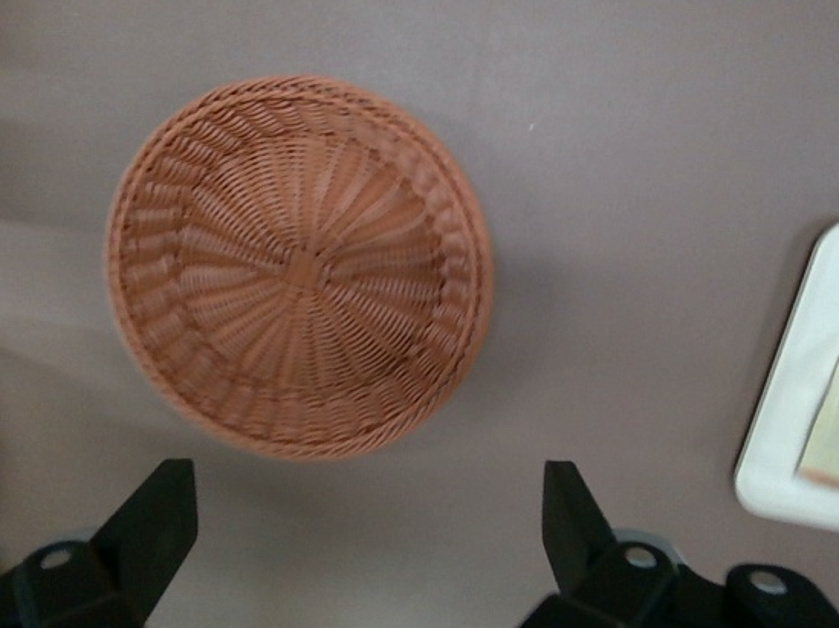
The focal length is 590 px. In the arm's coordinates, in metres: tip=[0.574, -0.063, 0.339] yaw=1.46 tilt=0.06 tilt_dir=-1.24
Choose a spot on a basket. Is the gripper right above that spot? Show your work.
Basket: pixel (300, 268)
Spot straight below the gripper: (420, 269)
Gap right in the image ≈ -0.099 m
Gap up in the image ≈ 0.001 m
Image right, in the arm's axes = (cos(yaw), sin(yaw)) = (cos(1.46), sin(1.46)) = (0.111, 0.994)
Image up, in the arm's axes = (-sin(yaw), cos(yaw)) = (-0.994, 0.111)
Move = gap right × image right + gap up × image up = -0.099 × (0.111, 0.994) + 0.001 × (-0.994, 0.111) = (-0.012, -0.098) m
Target = tip + move = (0.574, -0.063) + (-0.012, -0.098) = (0.562, -0.161) m
Length of the move = √((-0.012)² + (-0.098)²) = 0.099 m
Lined up (within 0.02 m)? 0.099 ≥ 0.02, so no
